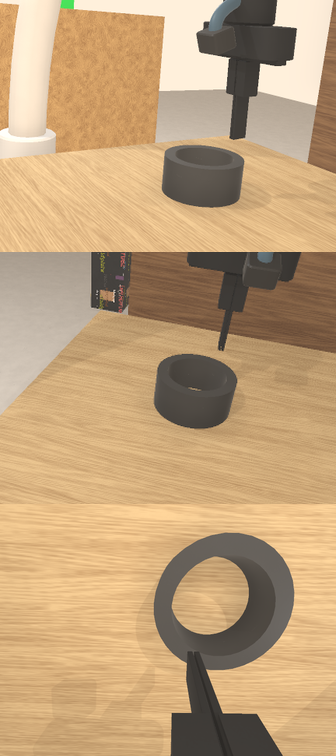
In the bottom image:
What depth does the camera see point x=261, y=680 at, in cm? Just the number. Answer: 21.6
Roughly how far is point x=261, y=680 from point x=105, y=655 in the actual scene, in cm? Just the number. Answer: 17.8
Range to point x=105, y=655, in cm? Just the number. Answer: 20.5
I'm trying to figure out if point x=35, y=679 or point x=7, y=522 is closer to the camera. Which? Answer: point x=7, y=522
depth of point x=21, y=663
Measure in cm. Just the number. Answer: 20.9
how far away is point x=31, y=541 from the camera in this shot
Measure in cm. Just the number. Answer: 16.7
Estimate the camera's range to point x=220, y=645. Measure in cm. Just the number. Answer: 17.0
